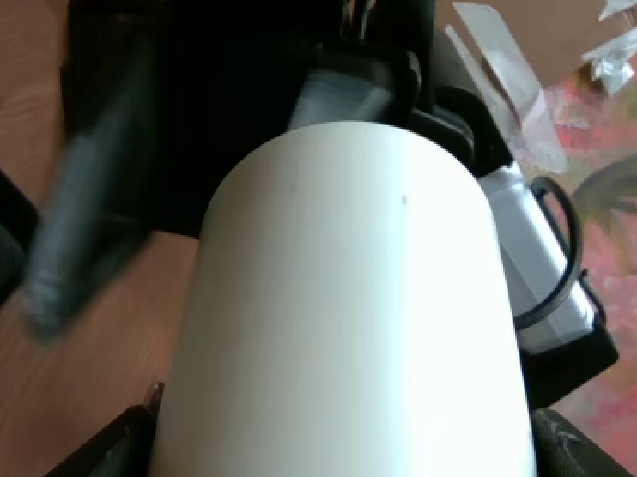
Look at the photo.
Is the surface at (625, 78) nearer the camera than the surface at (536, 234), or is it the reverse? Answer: the surface at (536, 234)
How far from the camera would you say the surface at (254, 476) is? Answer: approximately 0.066 metres
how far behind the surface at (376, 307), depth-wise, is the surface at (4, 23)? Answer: approximately 0.678 metres
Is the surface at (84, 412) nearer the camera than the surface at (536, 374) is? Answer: nope
